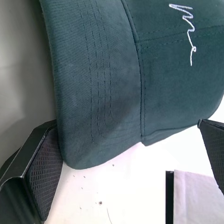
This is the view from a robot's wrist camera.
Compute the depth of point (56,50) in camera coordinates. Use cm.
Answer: About 7.1 cm.
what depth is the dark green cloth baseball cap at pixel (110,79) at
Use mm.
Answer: About 99 mm.
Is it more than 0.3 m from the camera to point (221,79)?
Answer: No.
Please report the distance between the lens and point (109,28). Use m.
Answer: About 0.098 m.
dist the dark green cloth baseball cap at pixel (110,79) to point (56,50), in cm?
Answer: About 3.6 cm.
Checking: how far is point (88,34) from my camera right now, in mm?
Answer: About 84 mm.
